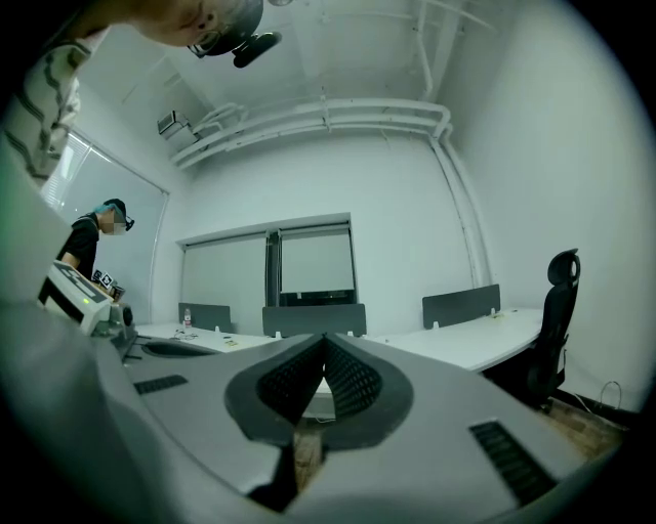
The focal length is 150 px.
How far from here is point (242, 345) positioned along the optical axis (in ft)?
2.93

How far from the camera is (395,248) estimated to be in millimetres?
1223

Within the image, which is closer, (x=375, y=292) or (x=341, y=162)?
(x=375, y=292)

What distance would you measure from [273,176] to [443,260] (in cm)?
185.5

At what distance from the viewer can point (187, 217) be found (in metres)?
1.58

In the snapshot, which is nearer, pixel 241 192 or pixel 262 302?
pixel 262 302

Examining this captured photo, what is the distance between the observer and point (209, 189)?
5.300ft

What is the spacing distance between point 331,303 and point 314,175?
125.9 cm

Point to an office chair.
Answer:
[554, 307]

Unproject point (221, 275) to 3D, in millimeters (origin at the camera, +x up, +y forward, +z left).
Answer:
(-186, 1492, 1120)

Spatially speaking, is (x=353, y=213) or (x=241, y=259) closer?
(x=353, y=213)

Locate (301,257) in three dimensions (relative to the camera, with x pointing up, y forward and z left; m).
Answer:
(0.012, 1.479, 0.228)

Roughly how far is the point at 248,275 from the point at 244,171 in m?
1.24

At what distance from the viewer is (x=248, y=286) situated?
143.3 cm

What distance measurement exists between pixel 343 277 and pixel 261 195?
45.85 inches

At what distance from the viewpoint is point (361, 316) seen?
3.452 ft

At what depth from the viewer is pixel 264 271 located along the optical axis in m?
1.45

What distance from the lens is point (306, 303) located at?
54.71 inches
